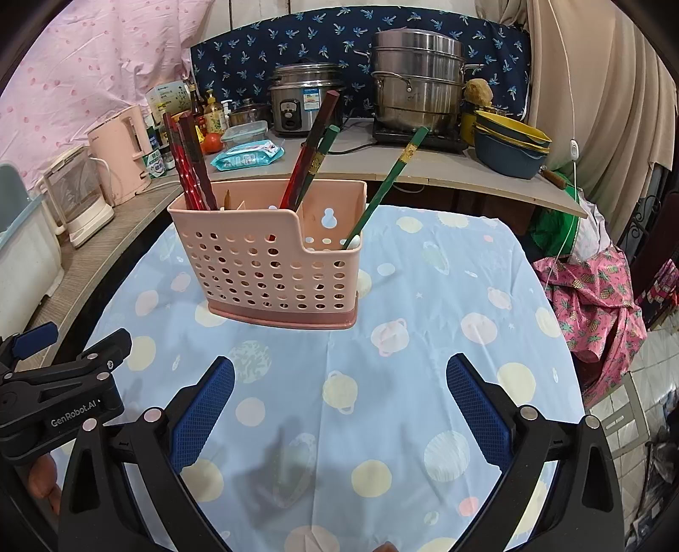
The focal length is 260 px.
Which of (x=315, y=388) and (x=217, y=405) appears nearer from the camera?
(x=217, y=405)

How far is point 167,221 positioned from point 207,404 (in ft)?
1.93

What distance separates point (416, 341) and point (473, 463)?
0.15m

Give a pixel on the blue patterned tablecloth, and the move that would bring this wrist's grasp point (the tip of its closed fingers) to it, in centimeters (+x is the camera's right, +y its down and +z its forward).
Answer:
[408, 340], offset (7.1, 2.3, 14.6)

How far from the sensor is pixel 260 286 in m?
0.26

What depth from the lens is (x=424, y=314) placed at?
0.982 ft

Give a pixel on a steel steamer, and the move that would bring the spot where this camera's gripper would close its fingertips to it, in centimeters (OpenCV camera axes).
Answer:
(418, 85), offset (20.1, -55.8, 39.1)

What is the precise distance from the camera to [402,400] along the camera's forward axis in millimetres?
229

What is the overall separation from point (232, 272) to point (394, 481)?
0.25m

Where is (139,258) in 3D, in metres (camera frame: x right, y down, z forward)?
(-0.423, -0.056, 0.432)

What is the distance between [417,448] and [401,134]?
72.9 cm

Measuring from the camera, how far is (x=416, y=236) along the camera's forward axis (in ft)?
1.33

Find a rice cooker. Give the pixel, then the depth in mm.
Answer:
[304, 100], 661 mm

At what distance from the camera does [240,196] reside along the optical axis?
251mm

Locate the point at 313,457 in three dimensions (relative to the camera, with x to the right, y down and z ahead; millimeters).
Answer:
(-24, 150, 193)

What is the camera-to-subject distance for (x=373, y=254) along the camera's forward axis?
37.5 centimetres

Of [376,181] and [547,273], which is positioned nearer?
[376,181]

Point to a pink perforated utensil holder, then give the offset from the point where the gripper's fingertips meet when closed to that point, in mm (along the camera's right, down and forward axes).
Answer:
(272, 263), offset (-64, -56, 104)

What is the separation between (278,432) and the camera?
0.683 ft

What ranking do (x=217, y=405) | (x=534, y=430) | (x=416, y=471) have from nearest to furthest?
(x=534, y=430) → (x=217, y=405) → (x=416, y=471)

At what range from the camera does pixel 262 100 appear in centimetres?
93.2
